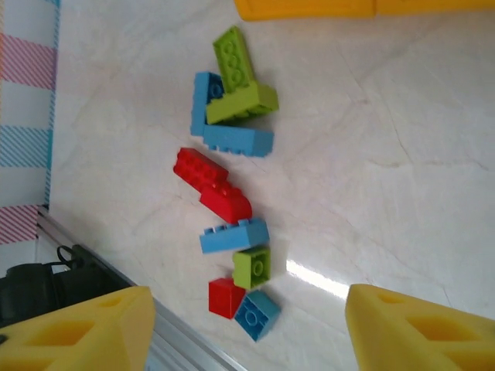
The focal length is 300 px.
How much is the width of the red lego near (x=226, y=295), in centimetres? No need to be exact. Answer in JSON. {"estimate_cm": 4}
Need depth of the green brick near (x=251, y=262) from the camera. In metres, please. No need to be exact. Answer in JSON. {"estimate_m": 0.28}
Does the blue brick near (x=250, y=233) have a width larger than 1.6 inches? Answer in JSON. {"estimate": false}
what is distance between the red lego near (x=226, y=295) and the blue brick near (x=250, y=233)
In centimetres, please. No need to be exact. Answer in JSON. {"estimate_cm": 7}
